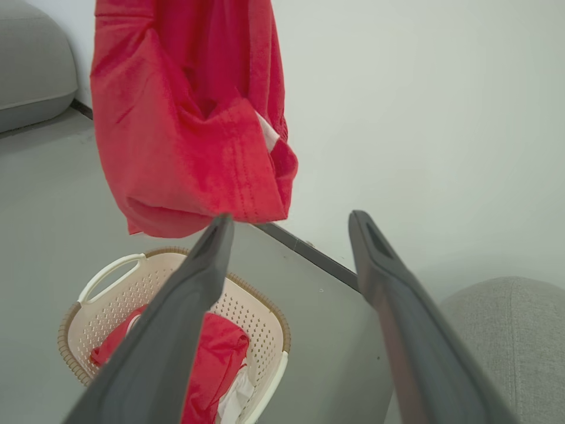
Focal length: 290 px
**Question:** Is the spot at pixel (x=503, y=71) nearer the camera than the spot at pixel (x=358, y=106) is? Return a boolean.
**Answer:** true

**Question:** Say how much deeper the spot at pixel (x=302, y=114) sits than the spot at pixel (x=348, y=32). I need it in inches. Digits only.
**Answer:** 4.0

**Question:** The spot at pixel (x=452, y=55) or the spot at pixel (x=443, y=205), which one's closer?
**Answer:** spot at pixel (x=452, y=55)

